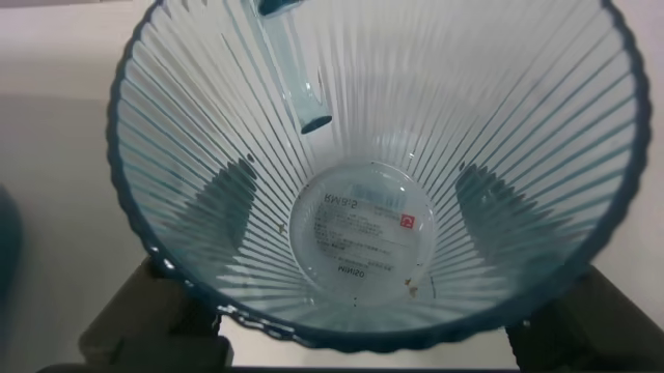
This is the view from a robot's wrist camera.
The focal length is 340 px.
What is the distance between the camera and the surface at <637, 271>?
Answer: 15.1 centimetres.
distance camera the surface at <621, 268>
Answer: 15.1 centimetres.
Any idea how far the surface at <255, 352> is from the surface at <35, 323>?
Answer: 9.9 centimetres.
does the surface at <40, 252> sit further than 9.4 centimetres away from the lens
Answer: Yes.
